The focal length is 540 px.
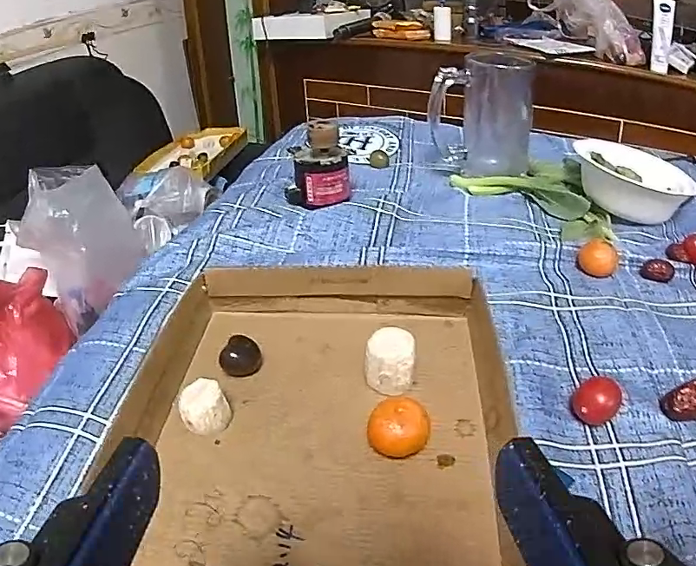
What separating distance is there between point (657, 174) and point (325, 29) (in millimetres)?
858

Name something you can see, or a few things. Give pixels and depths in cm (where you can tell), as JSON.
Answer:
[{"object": "white bowl", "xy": [636, 180]}, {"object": "small dark jar", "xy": [324, 177], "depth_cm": 53.5}, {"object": "clear mug", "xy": [497, 114]}, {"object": "shallow cardboard tray", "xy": [492, 359], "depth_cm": 31.3}]

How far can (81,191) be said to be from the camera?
2.508 feet

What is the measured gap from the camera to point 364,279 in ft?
1.258

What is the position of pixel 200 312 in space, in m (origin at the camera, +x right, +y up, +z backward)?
(-0.108, -0.021, -0.379)

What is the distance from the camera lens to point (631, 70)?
90.9cm

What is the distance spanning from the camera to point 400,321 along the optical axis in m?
0.385

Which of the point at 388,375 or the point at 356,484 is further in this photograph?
the point at 388,375

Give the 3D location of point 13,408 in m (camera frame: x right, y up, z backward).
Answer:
(-0.443, -0.164, -0.594)

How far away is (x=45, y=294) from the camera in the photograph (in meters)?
0.749

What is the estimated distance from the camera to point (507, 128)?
555mm

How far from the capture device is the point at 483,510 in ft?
0.821

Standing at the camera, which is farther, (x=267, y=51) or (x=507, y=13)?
(x=267, y=51)

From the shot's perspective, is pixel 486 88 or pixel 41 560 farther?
pixel 486 88

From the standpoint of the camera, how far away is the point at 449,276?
375 mm

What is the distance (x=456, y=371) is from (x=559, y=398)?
7.0 cm

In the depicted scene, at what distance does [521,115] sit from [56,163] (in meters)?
1.002

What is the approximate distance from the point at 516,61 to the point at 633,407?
398 mm
